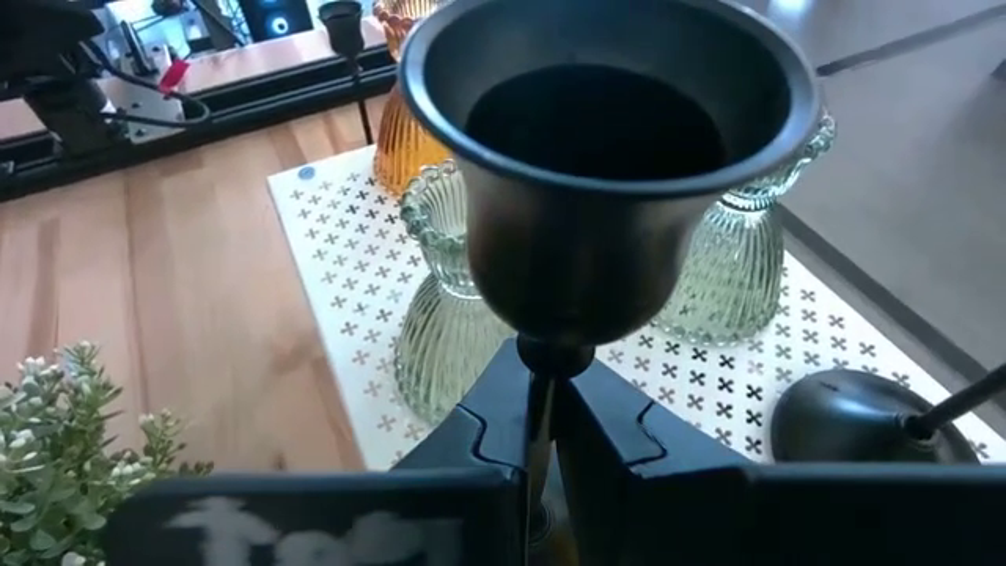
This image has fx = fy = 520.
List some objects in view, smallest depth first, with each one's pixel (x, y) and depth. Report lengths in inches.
- green potted plant: [60, 478], 6.3 in
- green glass vase: [726, 291], 8.0 in
- white perforated tray: [359, 269], 9.8 in
- amber glass vase: [403, 145], 10.2 in

